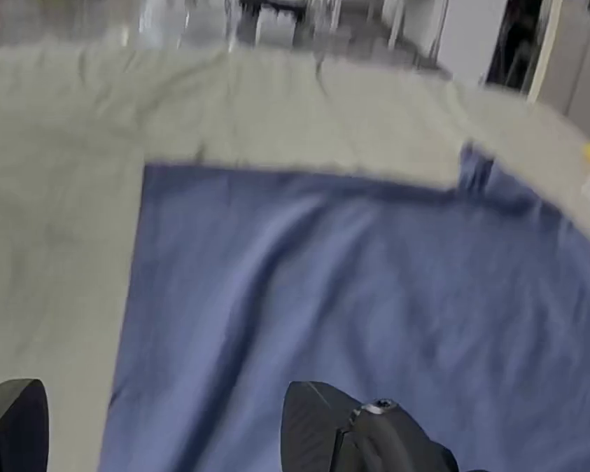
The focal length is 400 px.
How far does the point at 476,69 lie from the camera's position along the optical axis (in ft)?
9.019

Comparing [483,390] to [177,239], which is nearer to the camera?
[483,390]

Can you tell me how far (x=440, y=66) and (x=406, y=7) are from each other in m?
1.102

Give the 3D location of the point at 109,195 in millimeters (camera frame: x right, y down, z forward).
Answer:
(-183, -40, 364)

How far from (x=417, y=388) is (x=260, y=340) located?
0.401 ft

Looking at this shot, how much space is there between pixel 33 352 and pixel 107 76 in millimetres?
574

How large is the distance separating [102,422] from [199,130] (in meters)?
0.399

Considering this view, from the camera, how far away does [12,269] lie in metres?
0.264

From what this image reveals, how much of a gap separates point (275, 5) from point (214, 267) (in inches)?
154.74

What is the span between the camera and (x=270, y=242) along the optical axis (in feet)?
1.142

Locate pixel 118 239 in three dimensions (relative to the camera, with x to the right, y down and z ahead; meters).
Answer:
(-0.152, 0.004, 0.323)

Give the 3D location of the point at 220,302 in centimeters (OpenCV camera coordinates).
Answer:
(-5.5, 5.1, 29.7)

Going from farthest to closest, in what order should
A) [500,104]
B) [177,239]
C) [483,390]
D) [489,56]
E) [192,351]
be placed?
[489,56] → [500,104] → [177,239] → [483,390] → [192,351]

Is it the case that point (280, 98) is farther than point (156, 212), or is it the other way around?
point (280, 98)

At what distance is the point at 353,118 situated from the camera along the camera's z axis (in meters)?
0.652

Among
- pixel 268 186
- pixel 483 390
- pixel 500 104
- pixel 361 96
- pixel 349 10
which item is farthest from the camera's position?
pixel 349 10

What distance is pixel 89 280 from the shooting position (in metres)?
0.280

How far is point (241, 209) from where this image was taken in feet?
1.276

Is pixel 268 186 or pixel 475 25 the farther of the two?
pixel 475 25

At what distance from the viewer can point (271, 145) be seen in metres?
0.515

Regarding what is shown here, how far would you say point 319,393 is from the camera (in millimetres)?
106

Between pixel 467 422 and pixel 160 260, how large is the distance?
0.898 ft

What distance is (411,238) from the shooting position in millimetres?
410
